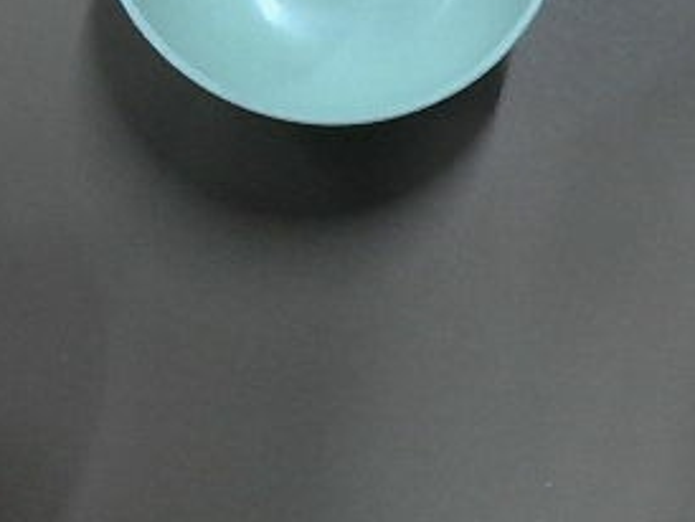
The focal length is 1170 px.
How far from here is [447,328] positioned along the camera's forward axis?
14.94 inches

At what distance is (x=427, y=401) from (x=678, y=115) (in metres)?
0.126

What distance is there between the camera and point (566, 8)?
1.258 ft

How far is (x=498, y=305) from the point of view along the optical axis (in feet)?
1.244

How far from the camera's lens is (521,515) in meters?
0.375

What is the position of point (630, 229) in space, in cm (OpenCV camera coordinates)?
(9.3, -1.0, 37.8)

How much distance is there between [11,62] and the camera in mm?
391

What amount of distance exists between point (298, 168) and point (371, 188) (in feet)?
0.081

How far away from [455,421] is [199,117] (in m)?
0.129

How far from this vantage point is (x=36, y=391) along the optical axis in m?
0.385

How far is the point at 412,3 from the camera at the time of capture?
37.3 centimetres

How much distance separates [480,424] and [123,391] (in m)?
0.114

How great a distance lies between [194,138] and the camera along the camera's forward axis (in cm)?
38.7

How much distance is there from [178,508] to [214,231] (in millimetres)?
88

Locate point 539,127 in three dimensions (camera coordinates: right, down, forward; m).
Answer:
(0.063, -0.044, 0.382)

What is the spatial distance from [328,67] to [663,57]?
11.1 cm

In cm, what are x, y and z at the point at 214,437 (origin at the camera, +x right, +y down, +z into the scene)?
(-4.2, 5.6, 38.1)

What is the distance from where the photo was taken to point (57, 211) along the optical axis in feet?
1.272
